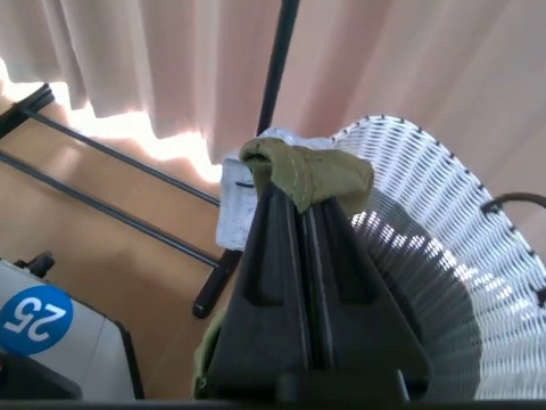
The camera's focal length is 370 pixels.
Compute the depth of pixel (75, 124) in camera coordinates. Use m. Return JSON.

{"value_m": 0.99}

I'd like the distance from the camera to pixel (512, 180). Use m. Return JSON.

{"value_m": 0.86}

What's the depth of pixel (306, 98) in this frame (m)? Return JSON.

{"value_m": 0.81}

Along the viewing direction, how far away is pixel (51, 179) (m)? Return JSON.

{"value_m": 0.89}

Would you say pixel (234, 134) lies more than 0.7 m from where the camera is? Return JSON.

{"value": true}

